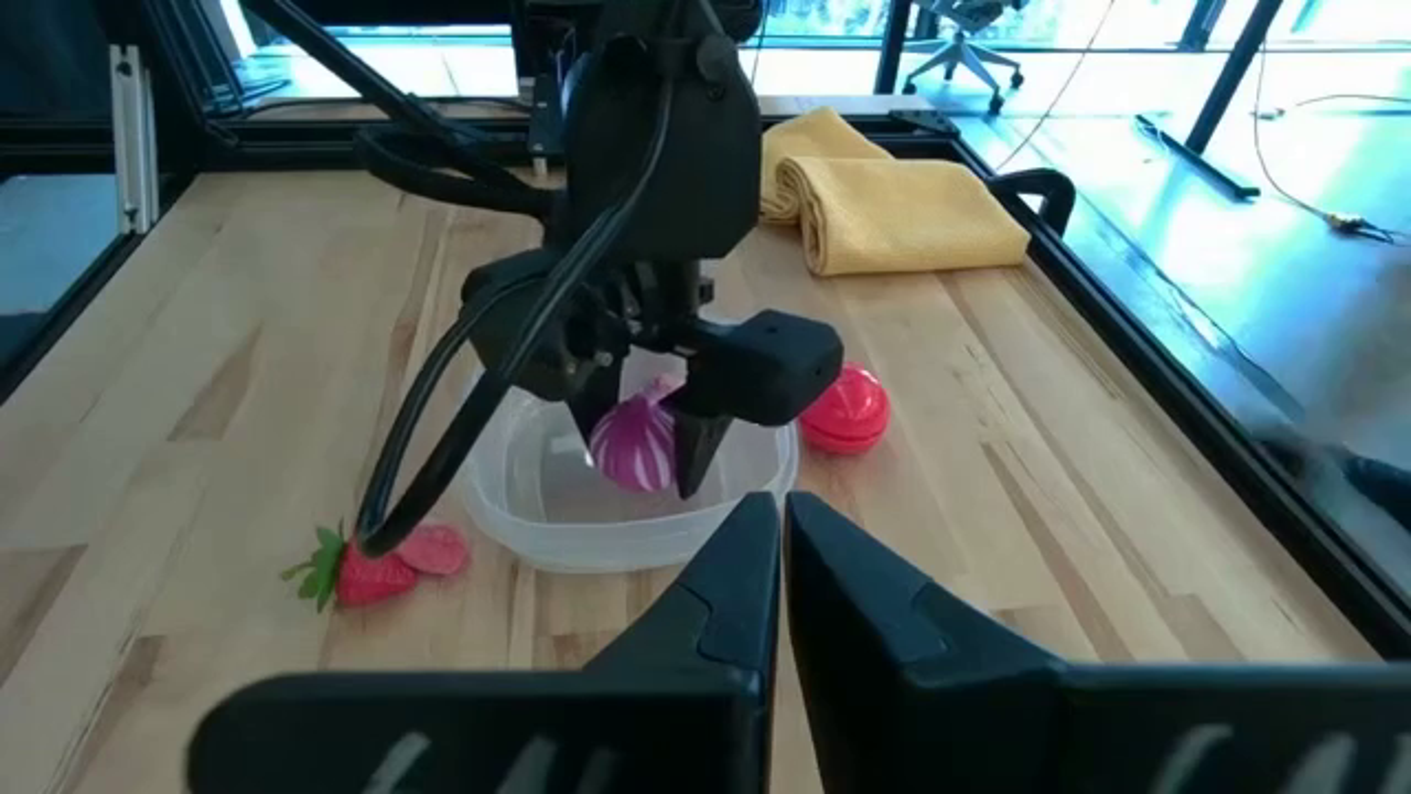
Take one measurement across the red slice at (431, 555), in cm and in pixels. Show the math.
Physical size: about 2.6 cm
Opposite edges: (418, 570), (455, 530)
Size in pixels = sqrt((455 - 418)^2 + (570 - 530)^2) = 54 px
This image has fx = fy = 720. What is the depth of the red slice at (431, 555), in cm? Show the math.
Depth = focal length * physical size / size in pixels = 720 * 2.6 / 54 = 34.7 cm
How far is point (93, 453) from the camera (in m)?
0.40
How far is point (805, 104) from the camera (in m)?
0.82
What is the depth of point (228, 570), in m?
0.35
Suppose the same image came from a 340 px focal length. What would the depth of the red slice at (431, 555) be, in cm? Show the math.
Depth = focal length * physical size / size in pixels = 340 * 2.6 / 54 = 16.4 cm
